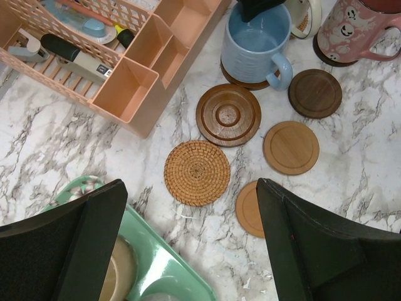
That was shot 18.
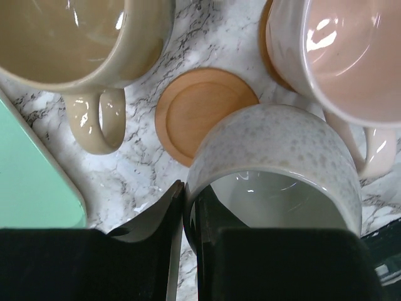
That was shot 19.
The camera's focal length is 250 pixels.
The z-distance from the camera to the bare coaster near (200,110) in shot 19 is 0.20 meters.
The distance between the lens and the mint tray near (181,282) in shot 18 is 0.37 meters.
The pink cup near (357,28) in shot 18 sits 0.34 meters from the camera.
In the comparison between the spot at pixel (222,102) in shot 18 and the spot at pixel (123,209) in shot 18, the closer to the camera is the spot at pixel (123,209) in shot 18.
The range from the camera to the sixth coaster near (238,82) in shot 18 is 0.42 meters.
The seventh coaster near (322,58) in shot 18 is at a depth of 0.43 meters.
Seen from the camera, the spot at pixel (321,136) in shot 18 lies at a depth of 0.40 meters.
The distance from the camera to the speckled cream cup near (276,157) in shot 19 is 0.10 meters.
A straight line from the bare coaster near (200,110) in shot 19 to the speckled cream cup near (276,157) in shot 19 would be 0.11 meters long.
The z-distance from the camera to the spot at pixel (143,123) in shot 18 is 0.38 meters.
